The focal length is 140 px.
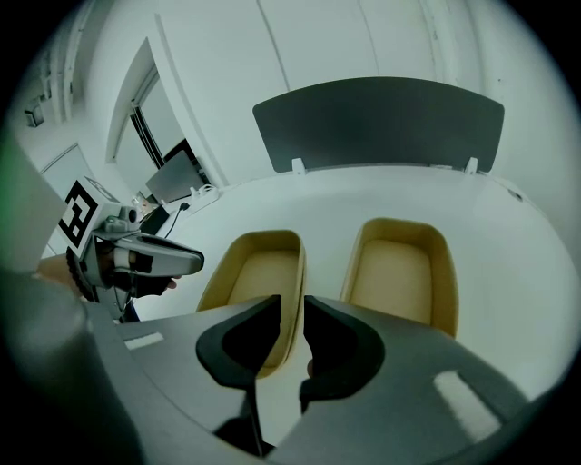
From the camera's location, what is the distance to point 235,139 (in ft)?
1.682

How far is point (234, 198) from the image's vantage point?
0.470 metres

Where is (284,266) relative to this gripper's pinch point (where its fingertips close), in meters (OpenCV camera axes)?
(-0.004, -0.003, 0.075)

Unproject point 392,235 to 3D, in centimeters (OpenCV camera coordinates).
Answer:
(14.6, 0.9, 17.4)

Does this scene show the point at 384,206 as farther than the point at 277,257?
Yes

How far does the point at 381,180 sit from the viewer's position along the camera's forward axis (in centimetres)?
31.0

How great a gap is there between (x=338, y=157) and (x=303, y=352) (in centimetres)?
45.8

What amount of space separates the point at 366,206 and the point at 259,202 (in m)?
0.286

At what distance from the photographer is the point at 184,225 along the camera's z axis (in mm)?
449

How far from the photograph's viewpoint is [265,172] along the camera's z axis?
0.603 meters

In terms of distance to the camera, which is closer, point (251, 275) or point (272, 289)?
point (272, 289)

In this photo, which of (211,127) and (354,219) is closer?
(354,219)

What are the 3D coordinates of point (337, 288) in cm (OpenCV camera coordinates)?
(5.9, 7.8, 16.8)

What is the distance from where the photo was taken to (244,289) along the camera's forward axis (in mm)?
176

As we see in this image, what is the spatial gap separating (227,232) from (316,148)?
0.350 meters

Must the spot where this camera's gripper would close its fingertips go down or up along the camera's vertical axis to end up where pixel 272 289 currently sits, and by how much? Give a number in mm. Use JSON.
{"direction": "down", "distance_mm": 23}

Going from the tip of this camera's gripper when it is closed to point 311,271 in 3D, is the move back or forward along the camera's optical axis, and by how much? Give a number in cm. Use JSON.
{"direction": "forward", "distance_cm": 9.0}

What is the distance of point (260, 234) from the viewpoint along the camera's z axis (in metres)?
0.199

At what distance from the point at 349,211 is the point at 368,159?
225mm

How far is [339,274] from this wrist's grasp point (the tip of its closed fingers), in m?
0.104

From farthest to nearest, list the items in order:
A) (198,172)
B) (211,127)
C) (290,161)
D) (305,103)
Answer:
(198,172), (211,127), (290,161), (305,103)

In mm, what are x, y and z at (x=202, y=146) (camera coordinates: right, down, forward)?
(-440, -406, 540)

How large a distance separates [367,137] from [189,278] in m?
0.569

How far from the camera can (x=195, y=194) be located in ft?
1.703

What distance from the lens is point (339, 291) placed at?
0.164 meters

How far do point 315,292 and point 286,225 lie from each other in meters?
0.151

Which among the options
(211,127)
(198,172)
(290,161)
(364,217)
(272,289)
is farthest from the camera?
(198,172)
